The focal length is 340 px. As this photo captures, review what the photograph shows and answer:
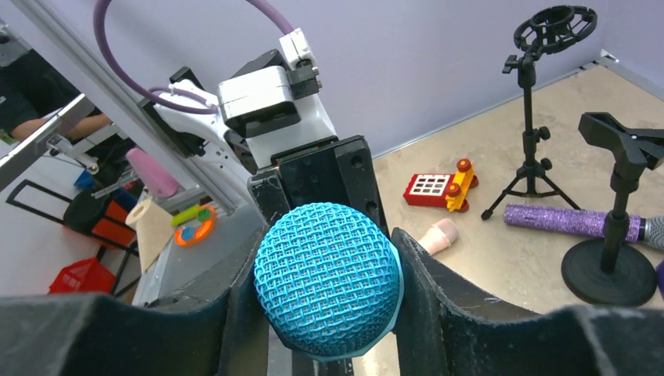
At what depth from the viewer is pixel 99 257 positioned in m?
2.630

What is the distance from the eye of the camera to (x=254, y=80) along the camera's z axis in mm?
196

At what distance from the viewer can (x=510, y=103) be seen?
80.6 cm

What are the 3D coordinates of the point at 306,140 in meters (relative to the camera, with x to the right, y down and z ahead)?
(-0.022, -0.036, 0.237)

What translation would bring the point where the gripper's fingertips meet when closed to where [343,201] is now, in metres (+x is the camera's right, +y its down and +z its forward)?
(0.005, -0.020, 0.095)

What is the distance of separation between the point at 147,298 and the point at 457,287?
0.996 meters

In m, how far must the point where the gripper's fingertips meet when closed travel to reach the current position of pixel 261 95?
0.104

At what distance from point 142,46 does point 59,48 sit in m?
0.146

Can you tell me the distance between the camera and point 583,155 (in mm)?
636

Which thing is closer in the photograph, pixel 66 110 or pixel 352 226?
pixel 352 226

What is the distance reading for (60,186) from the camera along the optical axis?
223.9 cm

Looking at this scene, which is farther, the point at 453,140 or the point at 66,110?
the point at 66,110

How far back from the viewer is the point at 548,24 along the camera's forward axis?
457 millimetres

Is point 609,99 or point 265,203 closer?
point 265,203

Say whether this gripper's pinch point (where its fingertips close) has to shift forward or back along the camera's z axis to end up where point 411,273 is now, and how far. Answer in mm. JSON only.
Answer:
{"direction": "back", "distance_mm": 47}

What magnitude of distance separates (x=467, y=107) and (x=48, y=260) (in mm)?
2799

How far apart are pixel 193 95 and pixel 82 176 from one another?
8.398 ft

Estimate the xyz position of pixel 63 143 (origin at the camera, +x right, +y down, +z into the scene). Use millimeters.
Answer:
(-899, -160, 1100)

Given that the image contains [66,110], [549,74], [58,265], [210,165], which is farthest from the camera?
[58,265]

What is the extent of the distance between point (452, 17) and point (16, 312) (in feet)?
2.728

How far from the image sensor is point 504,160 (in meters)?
0.707

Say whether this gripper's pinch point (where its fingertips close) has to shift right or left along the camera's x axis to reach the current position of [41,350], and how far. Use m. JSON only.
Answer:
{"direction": "left", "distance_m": 0.033}

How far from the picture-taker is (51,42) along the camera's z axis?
0.657 m

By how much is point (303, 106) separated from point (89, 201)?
2.305 metres

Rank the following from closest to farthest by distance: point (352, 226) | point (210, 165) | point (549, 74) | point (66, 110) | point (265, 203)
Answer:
point (352, 226), point (265, 203), point (210, 165), point (549, 74), point (66, 110)

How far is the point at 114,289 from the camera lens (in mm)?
2408

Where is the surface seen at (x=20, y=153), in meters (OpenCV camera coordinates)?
(-0.966, -0.118, 1.022)
